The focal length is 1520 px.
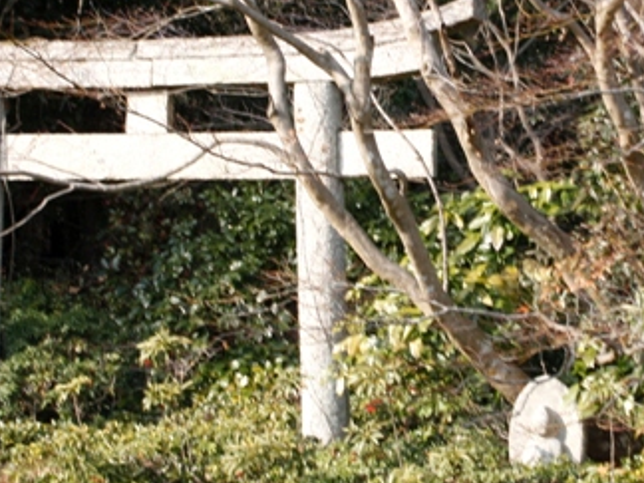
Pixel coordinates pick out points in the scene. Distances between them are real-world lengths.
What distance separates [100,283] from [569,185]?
4.82m

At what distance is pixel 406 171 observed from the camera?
8505 millimetres

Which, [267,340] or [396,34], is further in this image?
[267,340]

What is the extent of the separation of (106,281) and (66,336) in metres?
1.20

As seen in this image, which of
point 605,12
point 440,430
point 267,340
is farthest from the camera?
point 267,340

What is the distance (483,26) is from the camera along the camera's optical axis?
950cm

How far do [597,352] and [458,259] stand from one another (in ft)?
4.92

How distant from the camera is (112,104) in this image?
9.44 meters

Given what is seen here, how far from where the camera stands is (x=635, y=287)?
732 centimetres

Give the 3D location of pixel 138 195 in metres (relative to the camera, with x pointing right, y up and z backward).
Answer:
(-1.40, 0.35, -11.77)

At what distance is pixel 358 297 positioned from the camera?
9.21 m

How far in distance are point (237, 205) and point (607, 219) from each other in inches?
155

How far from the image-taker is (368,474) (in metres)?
7.41

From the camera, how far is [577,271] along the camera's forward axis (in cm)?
725

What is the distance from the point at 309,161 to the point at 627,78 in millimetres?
1768

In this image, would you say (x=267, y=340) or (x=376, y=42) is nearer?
(x=376, y=42)

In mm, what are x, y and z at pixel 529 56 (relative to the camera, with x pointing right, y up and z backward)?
(1491, 1326, -10833)

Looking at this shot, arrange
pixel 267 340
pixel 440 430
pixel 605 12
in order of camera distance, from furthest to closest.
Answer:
1. pixel 267 340
2. pixel 440 430
3. pixel 605 12

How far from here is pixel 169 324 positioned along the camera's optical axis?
35.1 feet

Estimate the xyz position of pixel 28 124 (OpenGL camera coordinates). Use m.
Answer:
(-2.41, 0.97, -12.73)

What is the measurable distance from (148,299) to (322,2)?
2522 millimetres

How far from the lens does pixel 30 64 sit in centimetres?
947

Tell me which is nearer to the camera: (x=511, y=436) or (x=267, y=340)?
(x=511, y=436)
